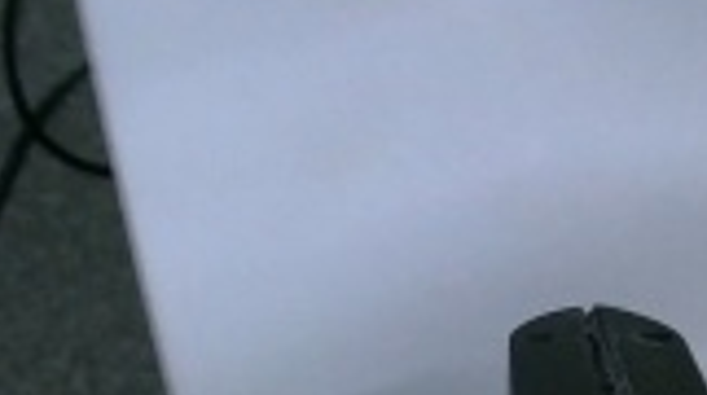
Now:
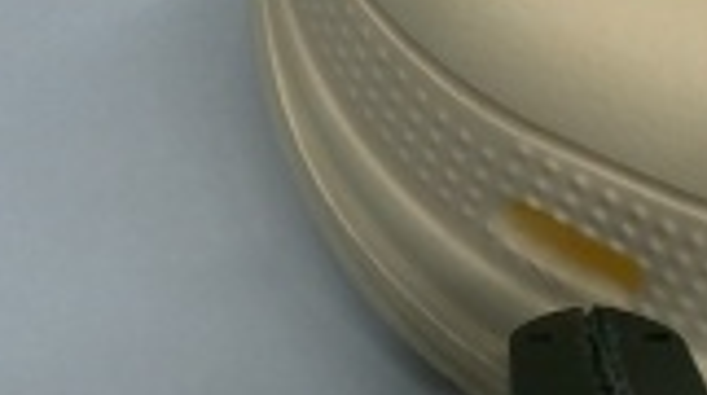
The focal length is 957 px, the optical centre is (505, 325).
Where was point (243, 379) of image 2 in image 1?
out of view
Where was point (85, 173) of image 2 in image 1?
out of view
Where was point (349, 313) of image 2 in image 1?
out of view
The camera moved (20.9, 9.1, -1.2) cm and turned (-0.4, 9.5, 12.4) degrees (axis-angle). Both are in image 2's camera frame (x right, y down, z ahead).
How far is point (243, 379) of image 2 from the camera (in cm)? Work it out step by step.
Match in image 1: out of view, so can't triangulate
Depth by eye ~ 14.5 cm
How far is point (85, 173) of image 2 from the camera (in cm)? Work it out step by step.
Match in image 1: out of view, so can't triangulate
Depth by eye ~ 16.0 cm
